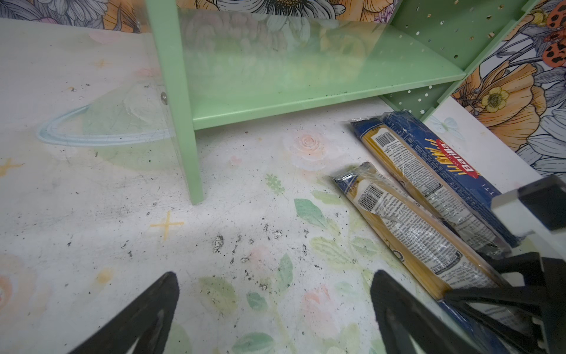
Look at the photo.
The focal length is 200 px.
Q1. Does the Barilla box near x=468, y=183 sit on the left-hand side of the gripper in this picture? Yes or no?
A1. No.

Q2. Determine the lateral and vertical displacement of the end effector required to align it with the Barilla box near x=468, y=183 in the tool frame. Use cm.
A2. Right by 31.8 cm and down by 7.6 cm.

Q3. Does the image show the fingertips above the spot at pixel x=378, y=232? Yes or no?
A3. No.

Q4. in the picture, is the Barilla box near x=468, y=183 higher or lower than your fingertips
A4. Higher.

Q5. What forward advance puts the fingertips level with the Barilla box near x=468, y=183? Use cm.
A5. About 21.6 cm.

